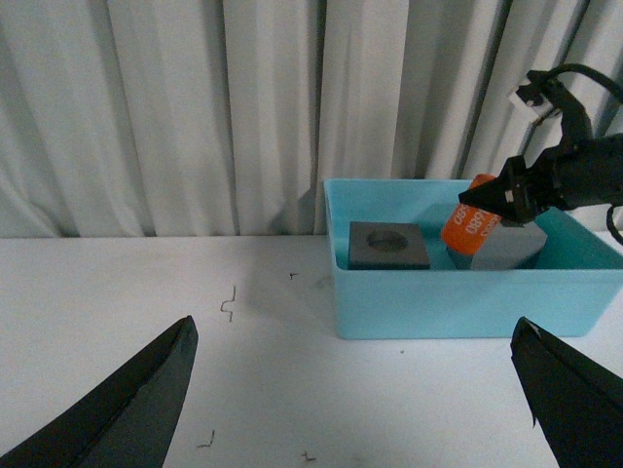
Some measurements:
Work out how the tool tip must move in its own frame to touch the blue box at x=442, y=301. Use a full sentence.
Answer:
In the tool frame, the offset from the fingertips to the blue box at x=442, y=301 is 0.129 metres right, 0.191 metres down and 0.242 metres forward.
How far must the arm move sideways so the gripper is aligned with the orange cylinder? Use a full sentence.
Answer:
To be in line with the orange cylinder, the fingertips should slide 0.162 metres right.
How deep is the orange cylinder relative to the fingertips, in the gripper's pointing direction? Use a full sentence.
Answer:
Moving straight along its axis, the tool tip reaches the level of the orange cylinder after 0.289 metres.
